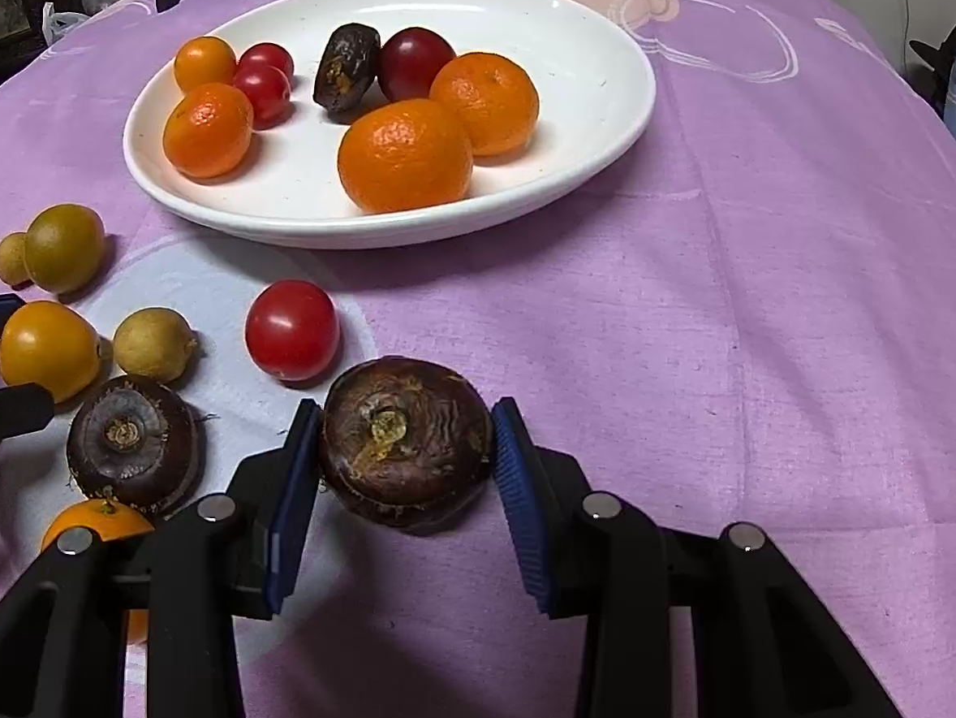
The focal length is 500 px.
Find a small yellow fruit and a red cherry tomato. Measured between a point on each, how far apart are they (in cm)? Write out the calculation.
Small yellow fruit: pixel (154, 343), depth ≈ 13.8 cm
Red cherry tomato: pixel (294, 332), depth ≈ 13.6 cm
Gap in the image plane ≈ 4.6 cm
Depth gap = 13.8 - 13.6 = 0.2 cm
Total distance = √(gap in the image plane² + depth gap²) = √(4.6² + 0.2²) = 4.6 cm
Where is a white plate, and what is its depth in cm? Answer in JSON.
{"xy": [596, 83], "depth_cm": 22.6}
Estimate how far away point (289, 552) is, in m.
0.078
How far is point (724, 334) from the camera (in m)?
0.137
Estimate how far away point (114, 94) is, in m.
0.303
